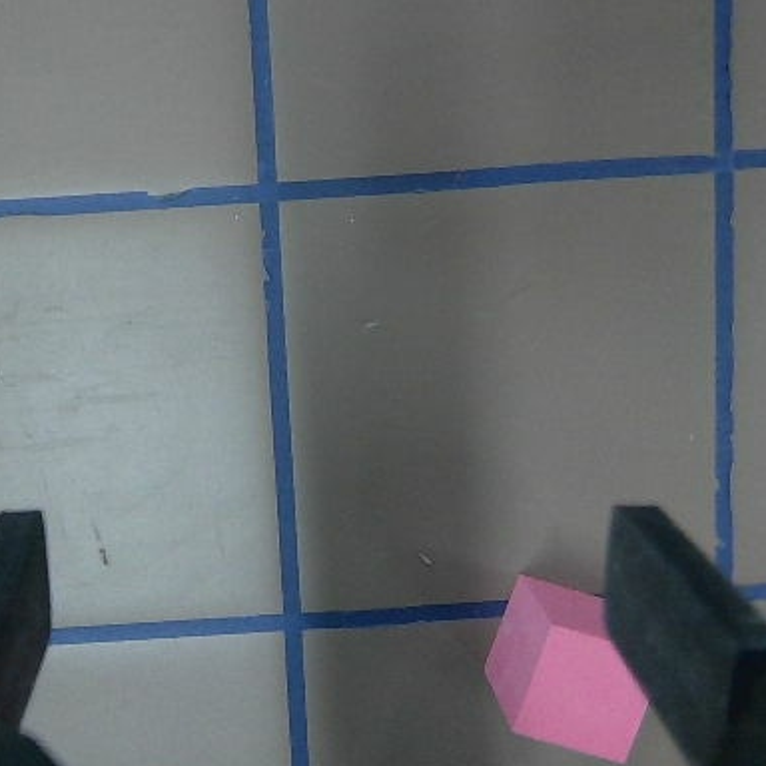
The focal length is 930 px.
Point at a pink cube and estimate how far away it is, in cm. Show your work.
Location: (565, 687)
Edge pixels: (550, 741), (592, 597)
Apparent span = √((592 − 550)² + (741 − 597)²) = 150 px
True span ≈ 7.6 cm
Depth = focal length × true span / apparent span = 930 × 7.6 / 150 = 47.1 cm
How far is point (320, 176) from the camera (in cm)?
48.9
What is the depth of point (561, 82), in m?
0.484
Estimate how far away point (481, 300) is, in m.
0.496
